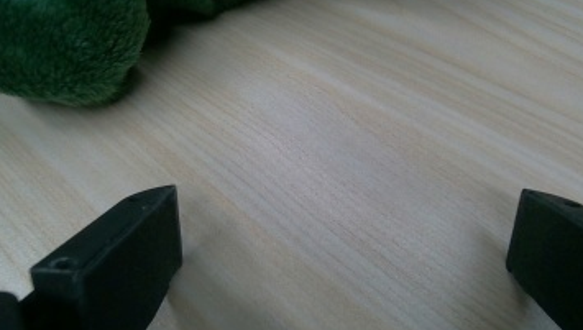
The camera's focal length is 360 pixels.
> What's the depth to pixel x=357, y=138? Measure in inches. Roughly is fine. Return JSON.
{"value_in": 5}
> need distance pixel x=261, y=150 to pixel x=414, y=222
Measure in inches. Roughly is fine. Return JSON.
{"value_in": 2}
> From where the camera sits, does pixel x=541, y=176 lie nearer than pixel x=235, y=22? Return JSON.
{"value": true}
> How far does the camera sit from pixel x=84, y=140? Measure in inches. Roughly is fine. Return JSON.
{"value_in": 5}
